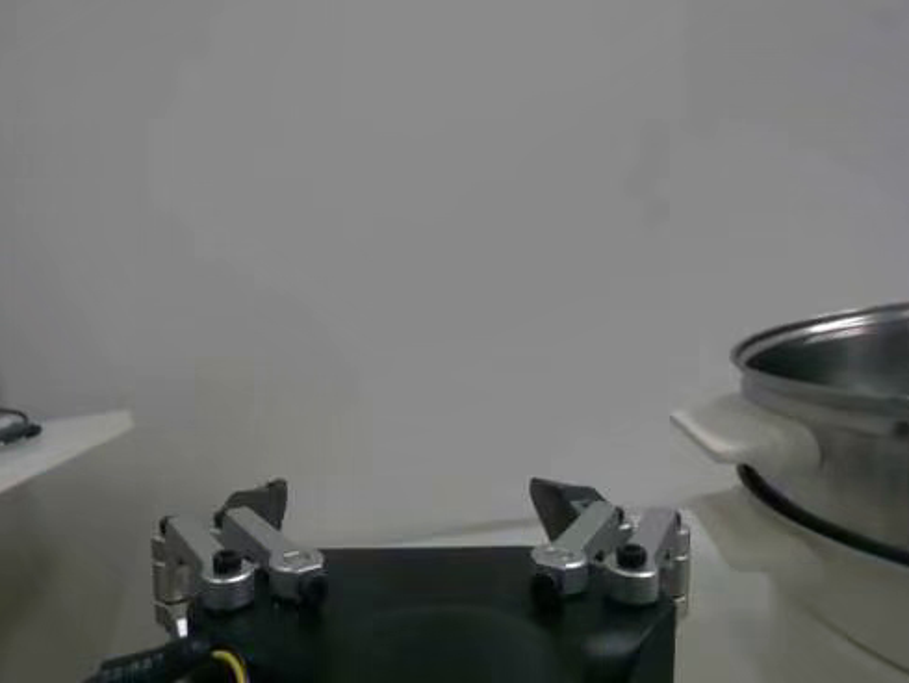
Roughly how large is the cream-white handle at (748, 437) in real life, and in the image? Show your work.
Actual size ≈ 7.7 cm
Edge pixels: (685, 408), (811, 467)
Size in pixels = √((811 − 685)² + (467 − 408)²) = 139 px
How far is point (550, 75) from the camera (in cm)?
62.8
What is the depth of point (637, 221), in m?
0.63
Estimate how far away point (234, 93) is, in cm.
68.4
